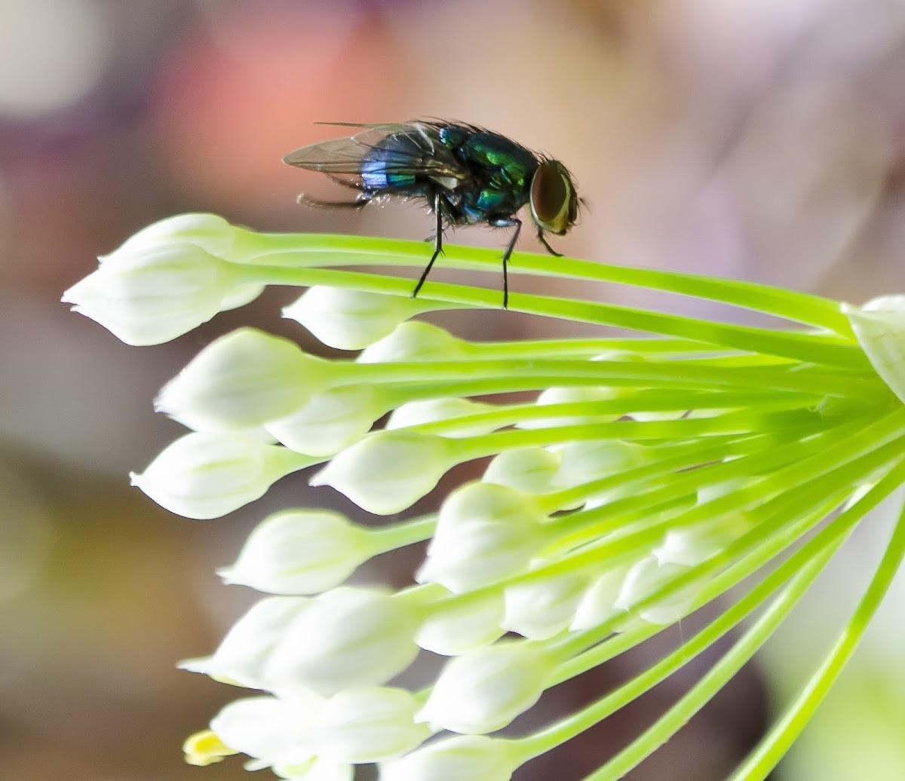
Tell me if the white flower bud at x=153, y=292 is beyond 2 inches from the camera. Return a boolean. False
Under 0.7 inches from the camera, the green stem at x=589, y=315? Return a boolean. False
